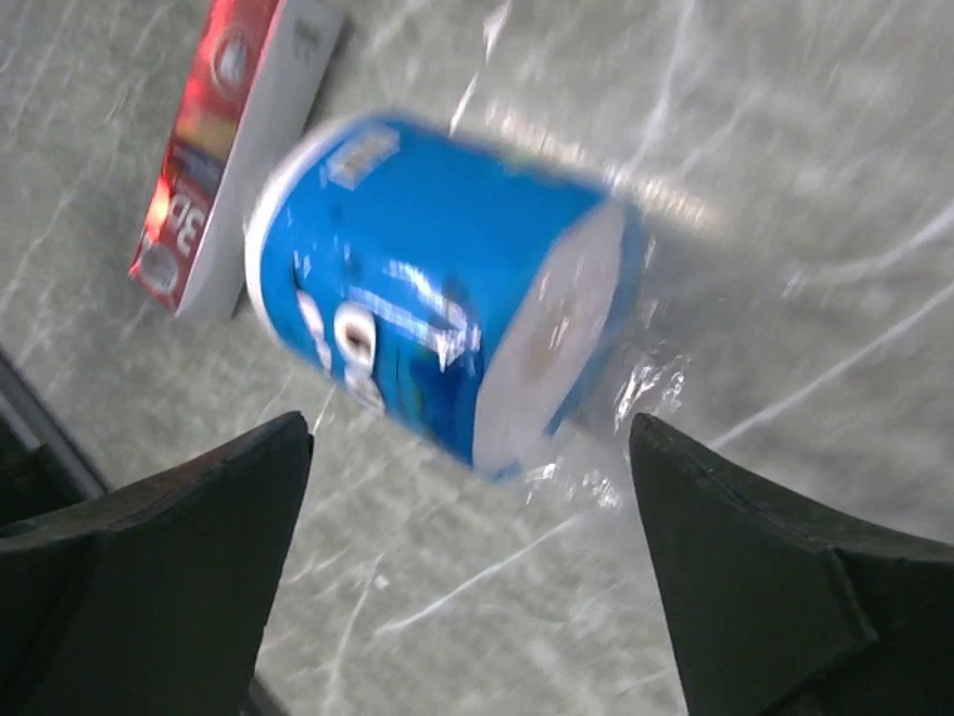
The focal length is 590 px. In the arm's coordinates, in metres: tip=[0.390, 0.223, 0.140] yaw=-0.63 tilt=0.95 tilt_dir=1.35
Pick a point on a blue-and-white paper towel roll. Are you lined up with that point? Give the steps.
Blue-and-white paper towel roll: at (444, 275)
Where the gripper would land if it went straight down: (617, 388)
Error right in the picture ≈ -0.016 m
Error up in the picture ≈ 0.040 m
Picture right, in the arm's axes = (cos(yaw), sin(yaw)) = (cos(-0.63), sin(-0.63)) = (0.808, -0.589)
Picture up, in the arm's axes = (-sin(yaw), cos(yaw)) = (0.589, 0.808)
Move = error right × picture right + error up × picture up = -0.016 × (0.808, -0.589) + 0.040 × (0.589, 0.808) = (0.011, 0.042) m
Goal = tip + move = (0.390, 0.223) + (0.011, 0.042) = (0.401, 0.265) m
Length of the move = √(0.011² + 0.042²) = 0.043 m
Lined up (within 0.02 m)? 0.043 ≥ 0.02, so no
